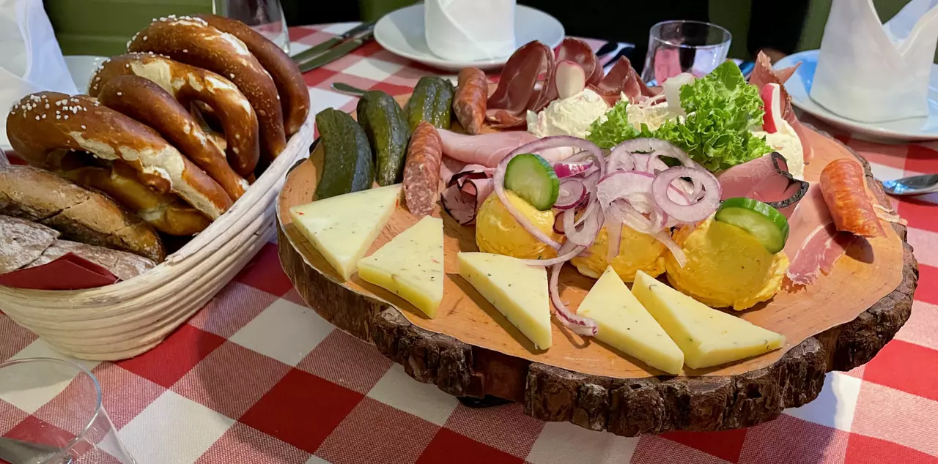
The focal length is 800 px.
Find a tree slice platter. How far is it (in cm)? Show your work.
Pixel: (596, 364)
Edges: (300, 294), (887, 341)
Size in the image = √((887 - 300)² + (341 - 294)²) = 589 px
Physical size ≈ 34.0 cm
Depth = focal length × physical size / size in the image = 800 × 34.0 / 589 = 46.2 cm
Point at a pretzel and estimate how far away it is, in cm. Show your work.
Pixel: (111, 144)
Edges: (14, 107), (230, 199)
Size in the image = √((230 - 14)² + (199 - 107)²) = 235 px
Physical size ≈ 15.8 cm
Depth = focal length × physical size / size in the image = 800 × 15.8 / 235 = 53.8 cm
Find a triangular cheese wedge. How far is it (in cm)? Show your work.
Pixel: (702, 326)
Edges: (632, 291), (767, 351)
Size in the image = √((767 - 632)² + (351 - 291)²) = 148 px
Physical size ≈ 8.4 cm
Depth = focal length × physical size / size in the image = 800 × 8.4 / 148 = 45.4 cm
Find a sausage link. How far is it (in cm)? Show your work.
Pixel: (423, 170)
Edges: (419, 216), (427, 122)
Size in the image = √((427 - 419)² + (216 - 122)²) = 94 px
Physical size ≈ 6.9 cm
Depth = focal length × physical size / size in the image = 800 × 6.9 / 94 = 58.7 cm
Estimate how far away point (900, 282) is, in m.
0.503
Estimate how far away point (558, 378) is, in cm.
43.9
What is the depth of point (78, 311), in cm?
51.2
